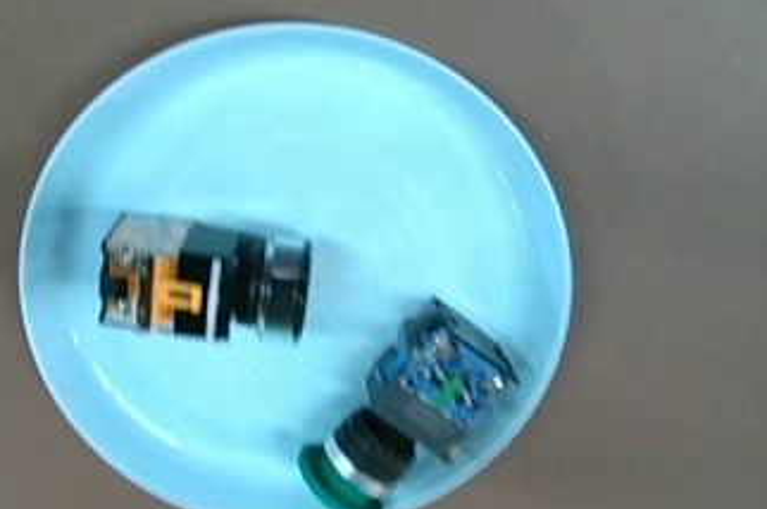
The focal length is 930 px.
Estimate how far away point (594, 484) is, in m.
0.354
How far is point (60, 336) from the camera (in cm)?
32.9
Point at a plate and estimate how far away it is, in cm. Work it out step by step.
Pixel: (332, 134)
Opposite edges: (20, 277), (570, 277)
Apparent size = 570 - 20 = 550 px
Real size ~ 18.3 cm
Depth = focal length * real size / apparent size = 930 * 18.3 / 550 = 30.9 cm
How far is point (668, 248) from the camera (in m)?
0.311
